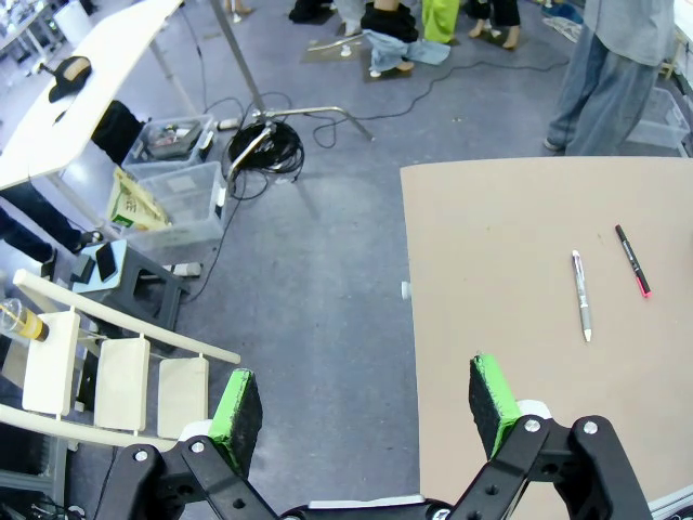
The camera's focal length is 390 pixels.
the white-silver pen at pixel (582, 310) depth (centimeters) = 48.9
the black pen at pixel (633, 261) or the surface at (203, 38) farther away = surface at (203, 38)
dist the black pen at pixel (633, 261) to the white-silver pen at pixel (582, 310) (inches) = 5.4
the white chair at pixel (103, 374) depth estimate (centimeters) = 112.8
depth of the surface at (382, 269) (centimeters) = 159.5
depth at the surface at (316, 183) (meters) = 1.865
